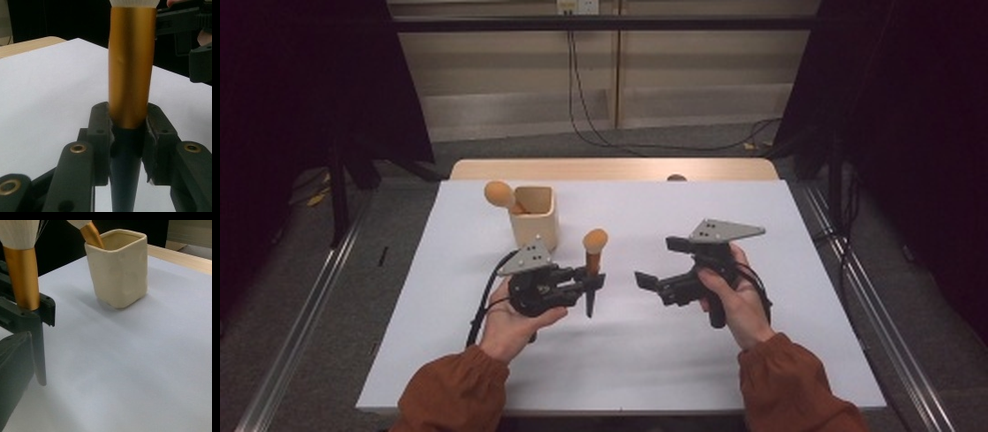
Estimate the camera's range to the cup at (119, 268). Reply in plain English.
286 millimeters from the camera.

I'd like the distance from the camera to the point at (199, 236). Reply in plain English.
Somewhere near 1370 millimeters.

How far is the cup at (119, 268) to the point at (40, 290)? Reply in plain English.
Around 230 millimeters.

